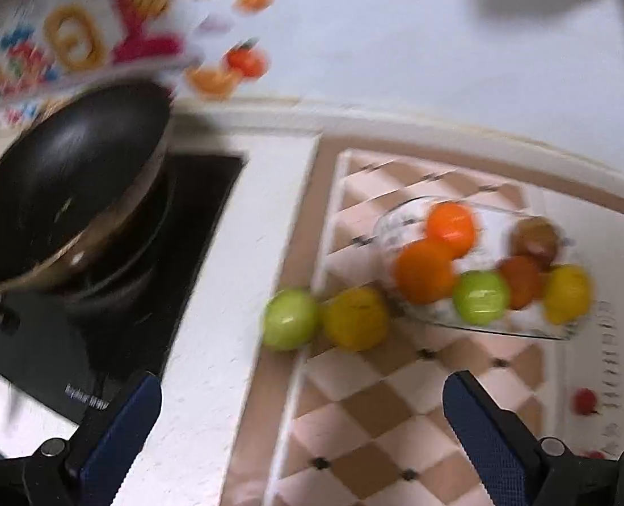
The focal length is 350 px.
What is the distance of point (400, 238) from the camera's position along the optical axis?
36.8 centimetres

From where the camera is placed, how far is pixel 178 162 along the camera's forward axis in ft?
1.516

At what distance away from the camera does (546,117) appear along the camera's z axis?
14.61 inches

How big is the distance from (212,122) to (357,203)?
26.1 centimetres

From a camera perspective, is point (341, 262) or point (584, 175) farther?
point (584, 175)

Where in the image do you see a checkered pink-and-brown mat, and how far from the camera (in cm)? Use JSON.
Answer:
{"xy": [389, 482], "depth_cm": 25.2}

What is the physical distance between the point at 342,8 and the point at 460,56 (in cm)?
14.9

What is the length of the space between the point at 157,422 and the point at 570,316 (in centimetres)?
42.6

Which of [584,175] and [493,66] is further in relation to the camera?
[584,175]

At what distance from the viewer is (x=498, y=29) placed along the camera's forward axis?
293mm

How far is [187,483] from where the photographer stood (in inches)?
10.03

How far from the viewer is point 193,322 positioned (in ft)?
1.119

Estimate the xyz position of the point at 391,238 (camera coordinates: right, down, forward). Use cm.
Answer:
(8.4, -1.6, 36.2)

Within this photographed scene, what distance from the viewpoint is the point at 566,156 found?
403 millimetres

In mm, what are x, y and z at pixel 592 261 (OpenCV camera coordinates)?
(377, 5, 356)

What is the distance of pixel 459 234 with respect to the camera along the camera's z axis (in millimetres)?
323

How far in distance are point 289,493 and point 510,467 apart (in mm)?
255

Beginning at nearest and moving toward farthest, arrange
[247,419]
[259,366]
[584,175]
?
[247,419]
[259,366]
[584,175]
